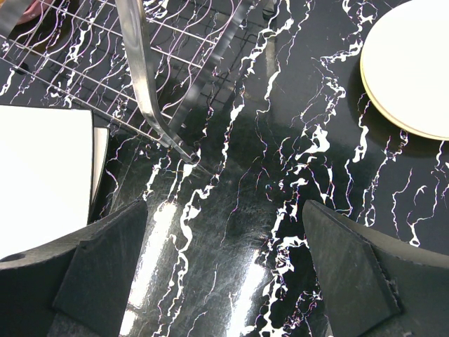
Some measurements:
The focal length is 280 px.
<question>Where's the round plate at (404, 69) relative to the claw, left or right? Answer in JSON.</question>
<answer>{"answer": "right"}</answer>
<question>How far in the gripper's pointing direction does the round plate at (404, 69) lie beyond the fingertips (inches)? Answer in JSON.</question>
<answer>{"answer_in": 9.9}</answer>
